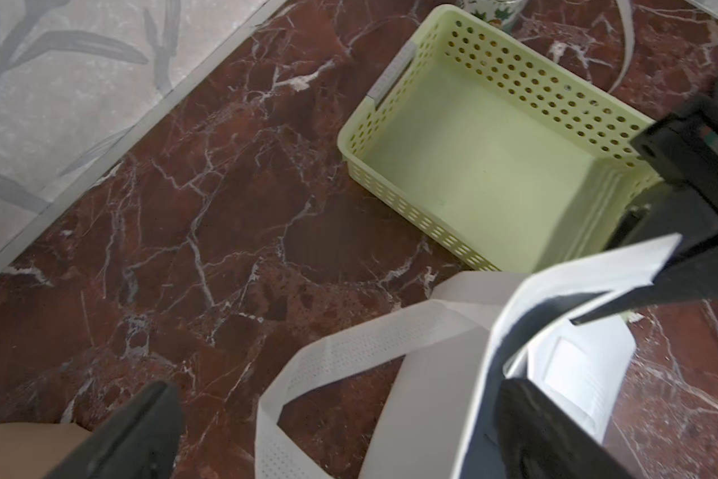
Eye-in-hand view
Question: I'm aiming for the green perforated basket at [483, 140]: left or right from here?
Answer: right

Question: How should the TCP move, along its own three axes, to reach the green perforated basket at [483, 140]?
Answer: right 17.9 cm, down 7.6 cm, forward 37.2 cm

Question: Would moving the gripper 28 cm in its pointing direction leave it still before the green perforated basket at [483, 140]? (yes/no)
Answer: yes

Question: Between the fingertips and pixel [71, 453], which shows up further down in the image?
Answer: pixel [71, 453]

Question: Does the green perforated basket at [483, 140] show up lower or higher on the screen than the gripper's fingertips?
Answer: higher

